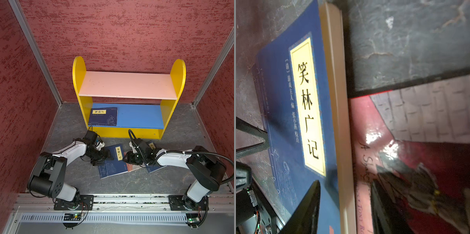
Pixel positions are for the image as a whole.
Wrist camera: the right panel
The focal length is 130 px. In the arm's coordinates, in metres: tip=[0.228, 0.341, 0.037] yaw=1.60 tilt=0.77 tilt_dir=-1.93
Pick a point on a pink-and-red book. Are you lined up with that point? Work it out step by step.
Pink-and-red book: pixel (411, 161)
Where the gripper would land if lowered vertically: (342, 188)
Error right in the picture: about 0.039 m
Error up in the picture: about 0.027 m
Picture right, in the arm's axes = (cos(yaw), sin(yaw)) = (cos(1.60), sin(1.60)) = (-0.029, 1.000)
Picture up, in the arm's axes = (-sin(yaw), cos(yaw)) = (-1.000, -0.029)
Move = error right * picture right + error up * picture up = 0.039 * (-0.029, 1.000) + 0.027 * (-1.000, -0.029) = (-0.028, 0.038) m
Target = tip + move = (0.228, 0.341) + (-0.028, 0.038) = (0.200, 0.379) m
Distance to move = sqrt((-0.028)^2 + 0.038^2) = 0.047 m
Lined up (within 0.02 m)? 0.047 >= 0.02, so no
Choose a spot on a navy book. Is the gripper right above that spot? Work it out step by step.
Navy book: pixel (288, 121)
Where the gripper would land if lowered vertically: (342, 188)
Error right in the picture: about -0.067 m
Error up in the picture: about 0.036 m
Picture right, in the arm's axes = (cos(yaw), sin(yaw)) = (cos(1.60), sin(1.60)) = (-0.029, 1.000)
Picture up, in the arm's axes = (-sin(yaw), cos(yaw)) = (-1.000, -0.029)
Move = error right * picture right + error up * picture up = -0.067 * (-0.029, 1.000) + 0.036 * (-1.000, -0.029) = (-0.034, -0.068) m
Target = tip + move = (0.228, 0.341) + (-0.034, -0.068) = (0.194, 0.273) m
Distance to move = sqrt((-0.034)^2 + (-0.068)^2) = 0.076 m
Lined up (within 0.02 m)? 0.076 >= 0.02, so no
